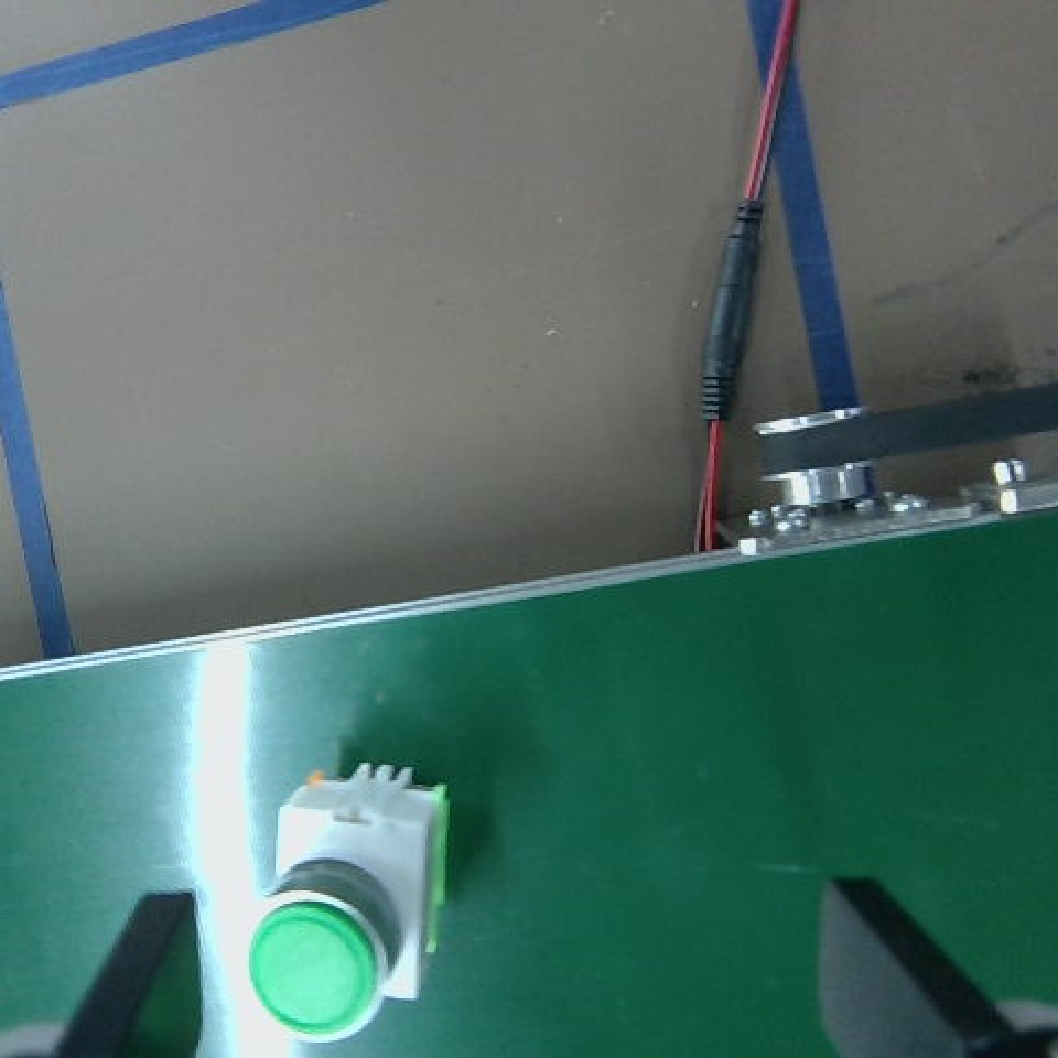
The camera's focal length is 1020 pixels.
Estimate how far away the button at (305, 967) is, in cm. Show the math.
Physical size ≈ 2.7 cm
Edges: (250, 967), (380, 967)
Size in the image = 380 − 250 = 130 px
Distance = focal length × physical size ÷ size in the image = 1020 × 2.7 ÷ 130 = 21.2 cm
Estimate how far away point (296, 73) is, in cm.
30.1
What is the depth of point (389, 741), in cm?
23.7
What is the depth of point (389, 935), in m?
0.21
